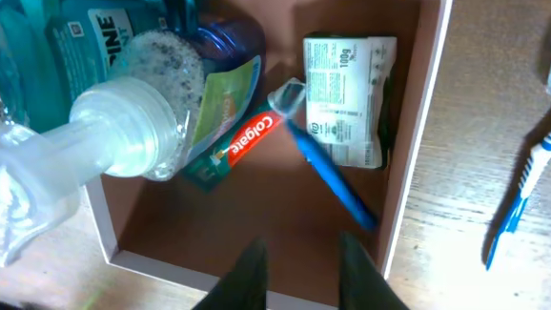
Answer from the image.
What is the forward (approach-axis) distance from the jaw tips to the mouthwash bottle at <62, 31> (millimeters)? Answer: 63 mm
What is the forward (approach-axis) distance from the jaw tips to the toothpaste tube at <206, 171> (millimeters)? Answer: 159 mm
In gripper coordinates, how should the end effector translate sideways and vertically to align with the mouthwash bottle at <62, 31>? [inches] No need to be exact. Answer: Left: 4 in; up: 2 in
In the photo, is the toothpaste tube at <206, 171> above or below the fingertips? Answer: Above
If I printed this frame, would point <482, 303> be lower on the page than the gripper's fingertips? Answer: Yes
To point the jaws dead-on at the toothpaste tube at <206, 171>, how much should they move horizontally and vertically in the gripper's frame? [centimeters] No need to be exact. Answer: Left: 8 cm; down: 7 cm
